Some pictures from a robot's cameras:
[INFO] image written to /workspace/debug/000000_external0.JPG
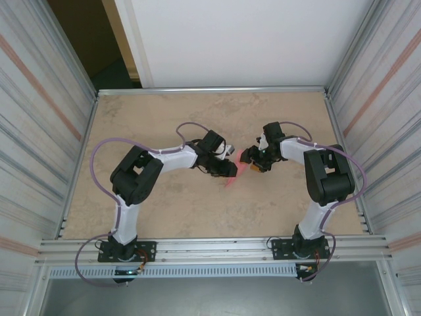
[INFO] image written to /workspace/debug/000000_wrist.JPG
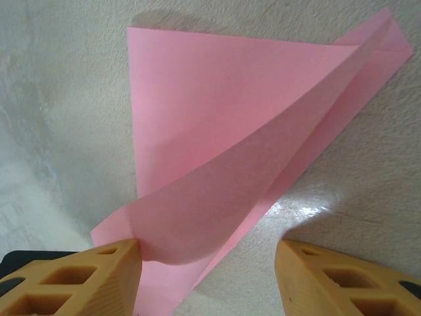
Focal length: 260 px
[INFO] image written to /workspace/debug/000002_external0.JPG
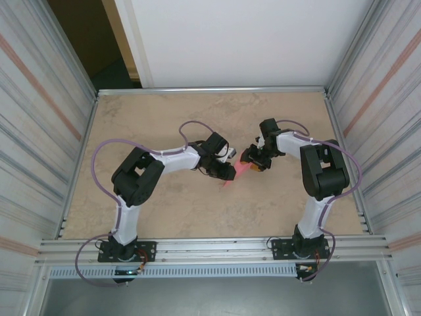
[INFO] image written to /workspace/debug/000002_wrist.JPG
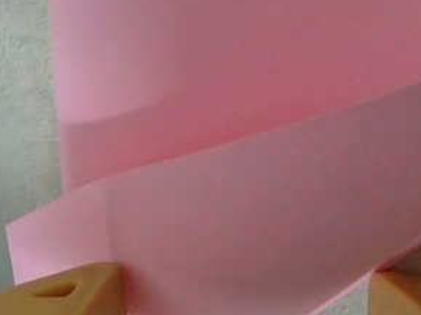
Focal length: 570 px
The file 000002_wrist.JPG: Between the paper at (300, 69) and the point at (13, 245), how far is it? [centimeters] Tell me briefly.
10.2cm

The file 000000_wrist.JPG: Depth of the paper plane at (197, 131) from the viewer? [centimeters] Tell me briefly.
That's 8.9cm.

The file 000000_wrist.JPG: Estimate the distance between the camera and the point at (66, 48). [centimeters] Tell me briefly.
It's roughly 12.4cm from the lens.

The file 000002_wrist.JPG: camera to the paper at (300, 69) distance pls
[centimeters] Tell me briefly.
I'd estimate 7.2cm.

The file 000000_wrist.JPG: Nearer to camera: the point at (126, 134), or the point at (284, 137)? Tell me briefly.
The closer one is the point at (284, 137).

